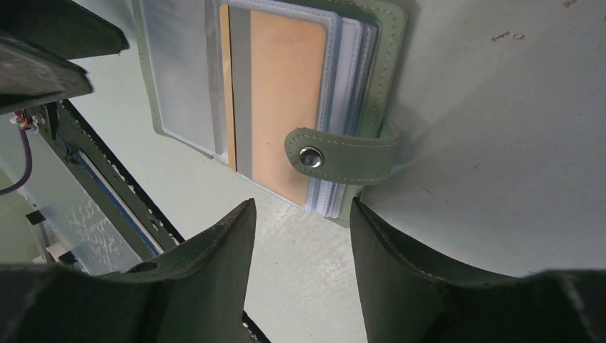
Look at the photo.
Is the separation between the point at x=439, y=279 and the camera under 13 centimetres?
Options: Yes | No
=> Yes
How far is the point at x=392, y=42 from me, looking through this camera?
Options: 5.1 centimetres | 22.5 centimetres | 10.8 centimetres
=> 10.8 centimetres
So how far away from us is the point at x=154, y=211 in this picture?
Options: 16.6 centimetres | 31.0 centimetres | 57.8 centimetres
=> 31.0 centimetres
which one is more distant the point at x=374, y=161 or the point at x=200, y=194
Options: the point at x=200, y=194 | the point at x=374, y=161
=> the point at x=200, y=194
